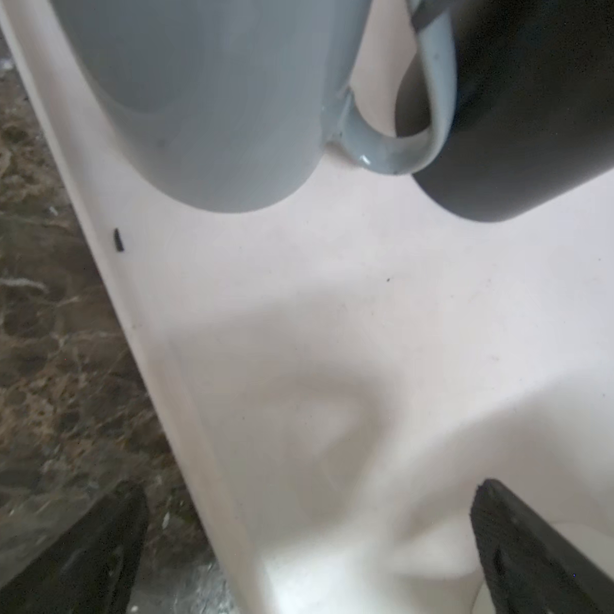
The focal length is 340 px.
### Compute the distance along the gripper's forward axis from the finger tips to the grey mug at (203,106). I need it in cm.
Estimated 3.2 cm.

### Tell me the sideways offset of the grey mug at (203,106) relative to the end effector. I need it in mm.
Around 23 mm to the left.

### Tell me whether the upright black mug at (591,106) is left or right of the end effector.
Right, no doubt.

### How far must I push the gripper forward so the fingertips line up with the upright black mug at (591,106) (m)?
0.036 m from the fingertips.

